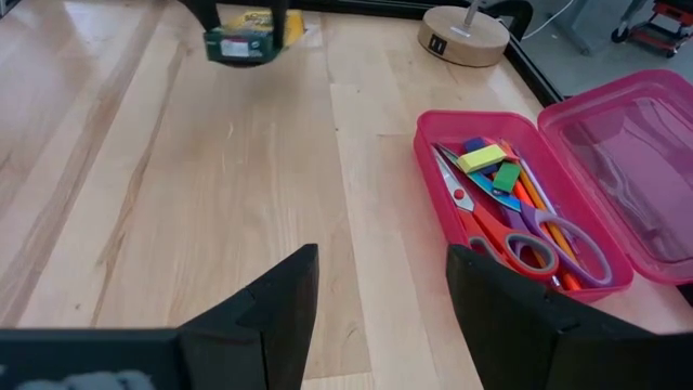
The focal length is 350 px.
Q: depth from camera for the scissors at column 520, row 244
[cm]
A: ~31 centimetres
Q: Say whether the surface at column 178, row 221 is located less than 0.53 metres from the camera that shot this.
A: Yep
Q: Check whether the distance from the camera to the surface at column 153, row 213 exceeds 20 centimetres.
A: Yep
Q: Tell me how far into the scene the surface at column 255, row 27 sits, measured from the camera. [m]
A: ~0.38 metres
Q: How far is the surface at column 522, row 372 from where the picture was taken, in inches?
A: ~3 inches
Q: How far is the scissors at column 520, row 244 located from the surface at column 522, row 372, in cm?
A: ~27 centimetres
